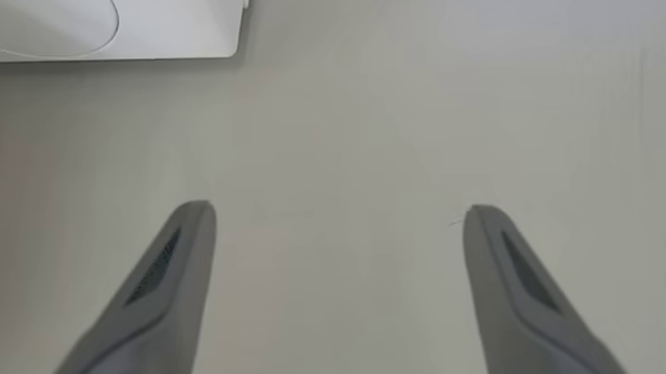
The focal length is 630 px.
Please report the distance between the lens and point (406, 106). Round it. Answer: 35 cm
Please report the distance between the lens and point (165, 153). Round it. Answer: 35 cm
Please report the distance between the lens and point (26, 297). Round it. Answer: 33 cm
